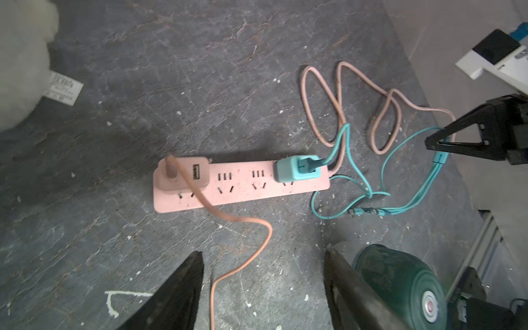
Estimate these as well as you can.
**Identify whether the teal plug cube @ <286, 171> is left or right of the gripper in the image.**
Right

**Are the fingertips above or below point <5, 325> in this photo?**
Above

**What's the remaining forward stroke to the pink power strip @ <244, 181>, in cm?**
12.3 cm

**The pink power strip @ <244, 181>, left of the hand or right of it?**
Left

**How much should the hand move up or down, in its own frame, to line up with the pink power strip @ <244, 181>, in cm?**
3.6 cm down

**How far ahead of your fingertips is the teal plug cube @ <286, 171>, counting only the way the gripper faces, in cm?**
11.7 cm

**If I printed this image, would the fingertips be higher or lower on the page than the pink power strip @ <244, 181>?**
Lower

